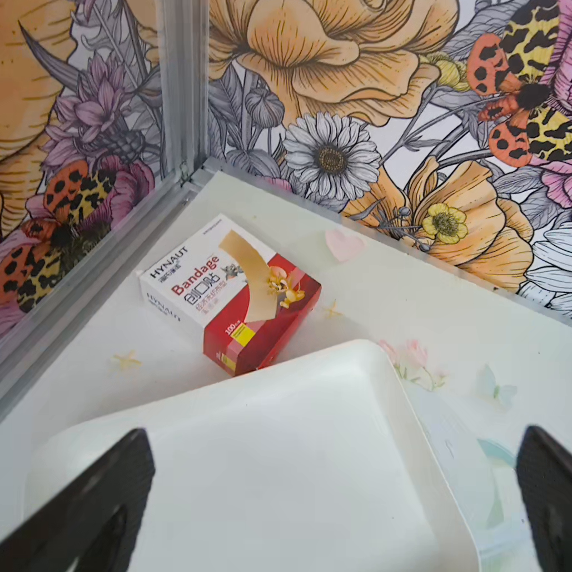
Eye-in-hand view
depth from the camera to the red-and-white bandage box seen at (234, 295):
33.9 centimetres
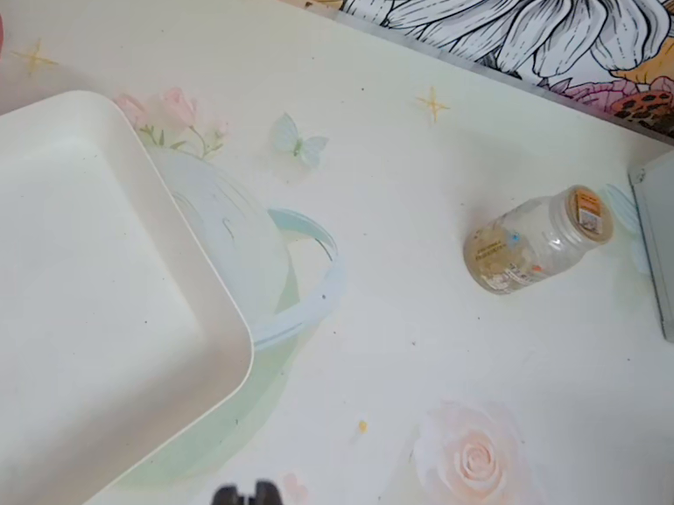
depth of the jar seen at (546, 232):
39.8 centimetres
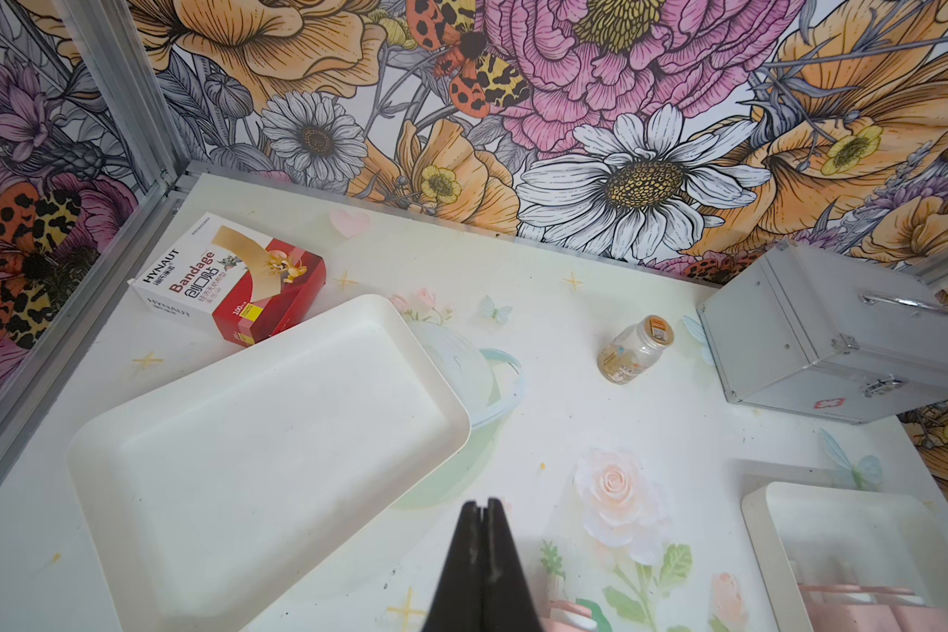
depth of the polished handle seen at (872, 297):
46.0 centimetres
